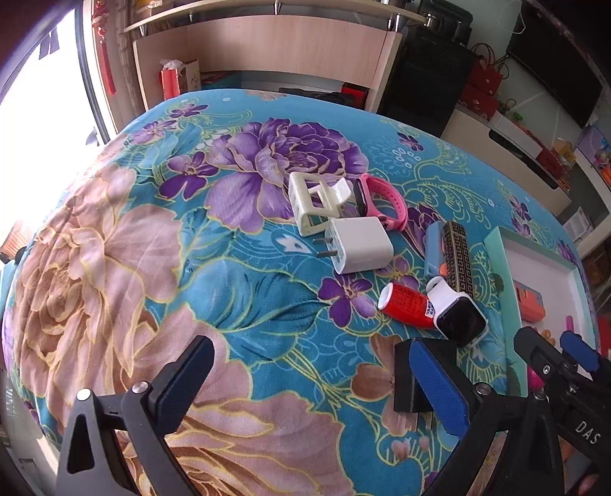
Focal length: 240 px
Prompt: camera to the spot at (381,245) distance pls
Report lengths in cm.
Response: approximately 17.0cm

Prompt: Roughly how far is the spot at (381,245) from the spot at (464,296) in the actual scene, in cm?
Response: approximately 7.4cm

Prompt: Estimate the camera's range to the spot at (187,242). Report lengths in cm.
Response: approximately 17.6cm

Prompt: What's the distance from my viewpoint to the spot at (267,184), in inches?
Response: approximately 8.6in

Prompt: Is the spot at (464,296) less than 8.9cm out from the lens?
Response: nope

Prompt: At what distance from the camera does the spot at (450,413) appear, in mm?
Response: approximately 62mm

